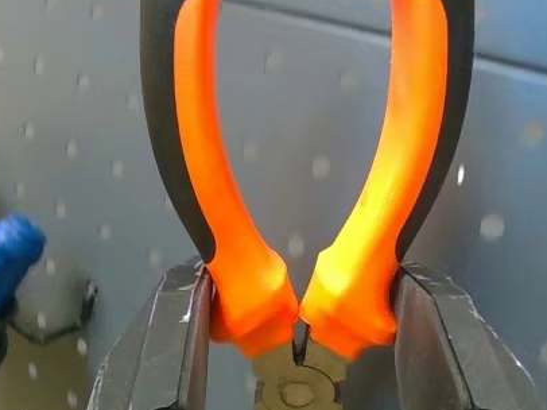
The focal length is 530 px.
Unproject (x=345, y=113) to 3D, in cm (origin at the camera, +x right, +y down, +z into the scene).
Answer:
(2.0, -2.5, 15.3)

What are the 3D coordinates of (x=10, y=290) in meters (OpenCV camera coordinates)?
(-0.084, 0.027, 0.165)

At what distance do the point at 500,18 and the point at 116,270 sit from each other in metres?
0.15

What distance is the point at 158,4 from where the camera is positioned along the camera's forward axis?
0.334ft

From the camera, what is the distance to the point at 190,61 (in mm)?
106

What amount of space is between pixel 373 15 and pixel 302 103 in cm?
3.0

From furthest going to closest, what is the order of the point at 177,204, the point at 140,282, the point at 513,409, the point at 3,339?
the point at 140,282 > the point at 3,339 > the point at 177,204 > the point at 513,409

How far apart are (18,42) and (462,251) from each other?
0.19 m

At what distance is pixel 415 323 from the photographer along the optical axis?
11.6 centimetres

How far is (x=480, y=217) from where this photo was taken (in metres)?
0.14

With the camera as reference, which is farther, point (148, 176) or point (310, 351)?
point (148, 176)

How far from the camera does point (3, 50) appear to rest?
0.22 m

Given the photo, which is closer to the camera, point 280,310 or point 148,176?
point 280,310

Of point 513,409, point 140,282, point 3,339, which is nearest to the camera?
point 513,409

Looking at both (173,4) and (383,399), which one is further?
(383,399)

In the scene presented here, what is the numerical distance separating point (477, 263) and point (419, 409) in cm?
4.5

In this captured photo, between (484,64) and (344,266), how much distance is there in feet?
0.20

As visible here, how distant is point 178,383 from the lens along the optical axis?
3.51 inches

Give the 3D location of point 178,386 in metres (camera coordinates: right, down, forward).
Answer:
(-0.016, 0.031, 0.089)

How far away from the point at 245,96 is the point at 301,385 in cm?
8.7

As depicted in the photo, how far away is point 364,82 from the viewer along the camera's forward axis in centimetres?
15.0

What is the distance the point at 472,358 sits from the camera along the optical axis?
97 mm

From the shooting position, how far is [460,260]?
13.9 cm
